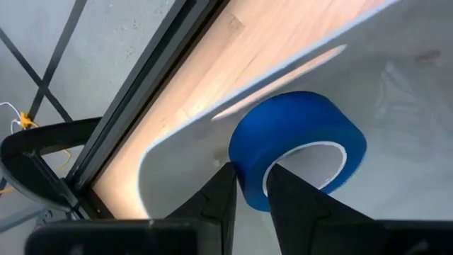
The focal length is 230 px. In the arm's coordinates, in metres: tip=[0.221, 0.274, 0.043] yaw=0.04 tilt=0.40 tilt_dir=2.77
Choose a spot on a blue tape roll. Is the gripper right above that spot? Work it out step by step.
Blue tape roll: pixel (297, 144)
Where the gripper would land: (249, 169)
Error right in the picture ≈ 0.023 m
Error up in the picture ≈ 0.016 m
Picture right, in the arm's axes = (cos(yaw), sin(yaw)) = (cos(0.04), sin(0.04)) = (0.999, 0.040)
Picture up, in the arm's axes = (-sin(yaw), cos(yaw)) = (-0.040, 0.999)
Move = error right × picture right + error up × picture up = 0.023 × (0.999, 0.040) + 0.016 × (-0.040, 0.999) = (0.022, 0.017) m
Goal = tip + move = (0.221, 0.274) + (0.022, 0.017) = (0.243, 0.291) m
Distance to move = √(0.022² + 0.017²) = 0.028 m
Lined up (within 0.02 m)? 0.028 ≥ 0.02, so no
